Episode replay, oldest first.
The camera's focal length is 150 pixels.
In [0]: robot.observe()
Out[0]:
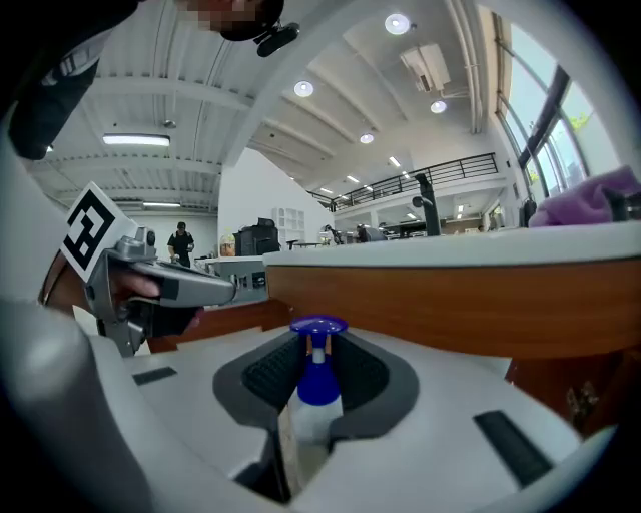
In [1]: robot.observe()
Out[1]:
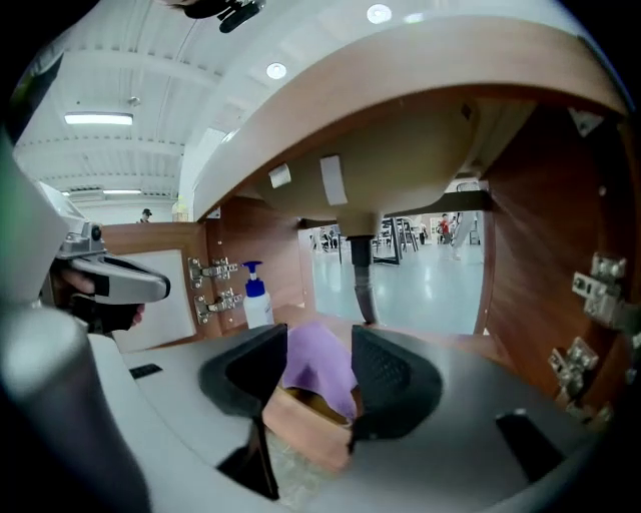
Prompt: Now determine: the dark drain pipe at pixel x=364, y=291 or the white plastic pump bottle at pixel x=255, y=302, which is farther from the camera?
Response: The dark drain pipe

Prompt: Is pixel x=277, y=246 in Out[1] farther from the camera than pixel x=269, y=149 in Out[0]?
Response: No

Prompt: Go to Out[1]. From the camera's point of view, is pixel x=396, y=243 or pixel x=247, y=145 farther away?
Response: Pixel x=396, y=243

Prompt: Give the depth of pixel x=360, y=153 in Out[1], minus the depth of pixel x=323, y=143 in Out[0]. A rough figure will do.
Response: -6.5 metres

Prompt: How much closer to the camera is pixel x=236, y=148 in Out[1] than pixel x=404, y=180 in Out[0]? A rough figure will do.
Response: 5.5 metres

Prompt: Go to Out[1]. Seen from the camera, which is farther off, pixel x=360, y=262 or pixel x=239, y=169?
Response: Pixel x=360, y=262

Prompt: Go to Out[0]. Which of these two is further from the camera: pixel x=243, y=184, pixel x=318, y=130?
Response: Pixel x=318, y=130

